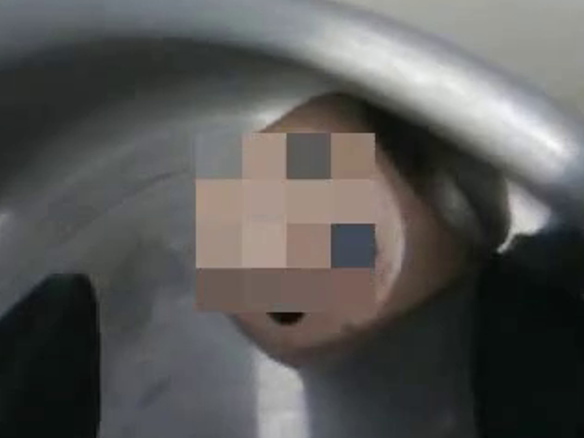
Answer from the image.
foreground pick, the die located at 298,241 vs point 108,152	The die located at 298,241.
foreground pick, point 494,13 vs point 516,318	Point 516,318.
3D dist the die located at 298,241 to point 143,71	3.6 centimeters.
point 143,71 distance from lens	12.8 centimeters.
